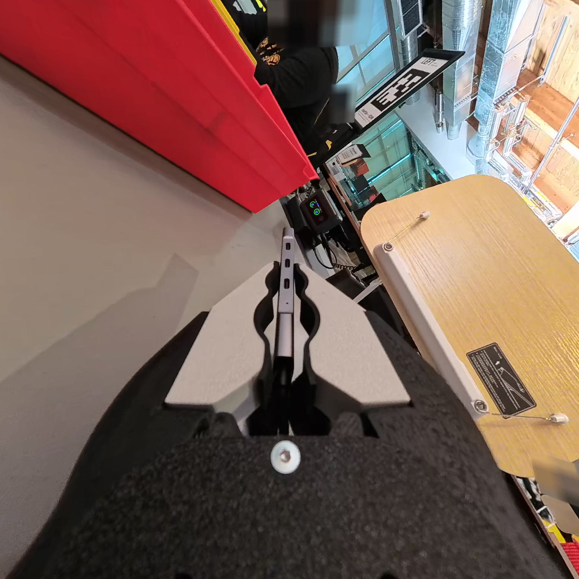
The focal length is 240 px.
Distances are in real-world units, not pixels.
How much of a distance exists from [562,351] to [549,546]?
3.830 m

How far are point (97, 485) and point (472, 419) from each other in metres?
0.085

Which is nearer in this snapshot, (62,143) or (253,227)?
(62,143)

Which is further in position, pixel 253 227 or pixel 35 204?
pixel 253 227

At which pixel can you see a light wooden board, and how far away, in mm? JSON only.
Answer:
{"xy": [485, 297], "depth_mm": 296}

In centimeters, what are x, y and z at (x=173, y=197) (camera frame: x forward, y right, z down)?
(22.2, -10.6, -8.4)

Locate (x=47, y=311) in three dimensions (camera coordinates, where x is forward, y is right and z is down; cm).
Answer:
(10.8, -10.8, 1.0)

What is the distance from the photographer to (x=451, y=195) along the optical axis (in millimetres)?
349

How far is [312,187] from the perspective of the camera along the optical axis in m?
2.610

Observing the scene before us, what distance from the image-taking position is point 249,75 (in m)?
0.368

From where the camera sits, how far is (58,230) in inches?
5.05

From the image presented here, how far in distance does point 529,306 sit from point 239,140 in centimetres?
37.8

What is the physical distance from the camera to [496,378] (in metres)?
0.265

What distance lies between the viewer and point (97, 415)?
0.344 feet

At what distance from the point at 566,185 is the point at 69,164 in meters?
5.905

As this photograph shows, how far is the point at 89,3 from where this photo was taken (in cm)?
13.7

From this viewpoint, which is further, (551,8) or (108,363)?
(551,8)

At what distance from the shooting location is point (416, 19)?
12.578ft
